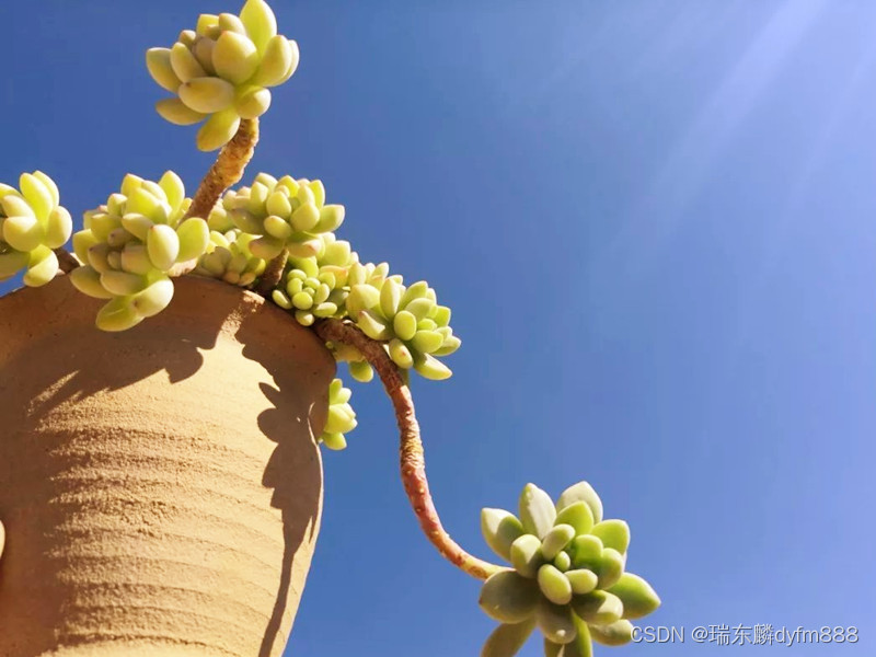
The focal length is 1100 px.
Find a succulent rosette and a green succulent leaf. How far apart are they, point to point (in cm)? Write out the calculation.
Succulent rosette: pixel (137, 249), depth ~ 33.7 cm
Green succulent leaf: pixel (508, 597), depth ~ 31.5 cm
Gap across the image ~ 15.2 cm
Depth gap = 33.7 - 31.5 = 2.2 cm
Straight-line distance = sqrt(gap across the image**2 + depth gap**2) = sqrt(15.2**2 + 2.2**2) = 15.4 cm
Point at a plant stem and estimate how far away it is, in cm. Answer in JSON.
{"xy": [407, 445], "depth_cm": 37.5}
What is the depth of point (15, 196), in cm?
35.3
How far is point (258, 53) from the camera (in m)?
0.34
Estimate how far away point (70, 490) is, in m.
0.33
